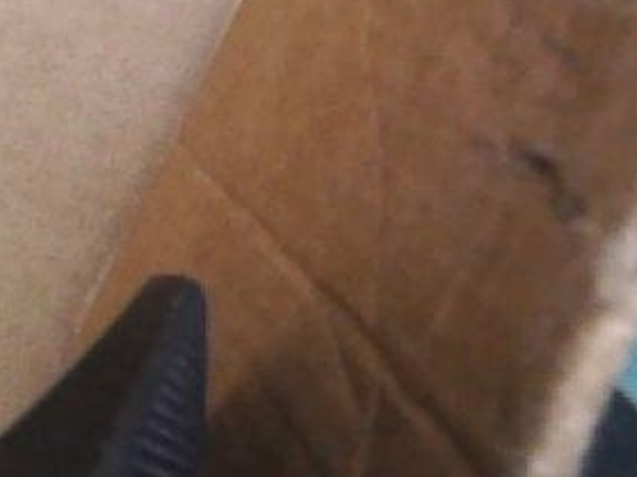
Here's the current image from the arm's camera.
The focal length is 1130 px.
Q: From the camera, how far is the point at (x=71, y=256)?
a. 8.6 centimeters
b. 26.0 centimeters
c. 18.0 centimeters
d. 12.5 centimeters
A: c
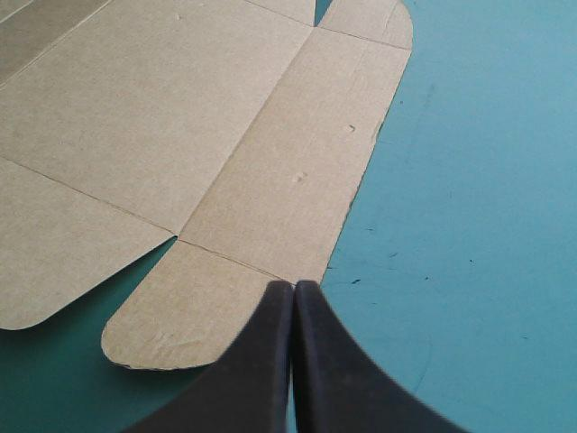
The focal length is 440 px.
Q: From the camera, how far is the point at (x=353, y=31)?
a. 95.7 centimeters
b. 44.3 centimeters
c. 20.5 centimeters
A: b
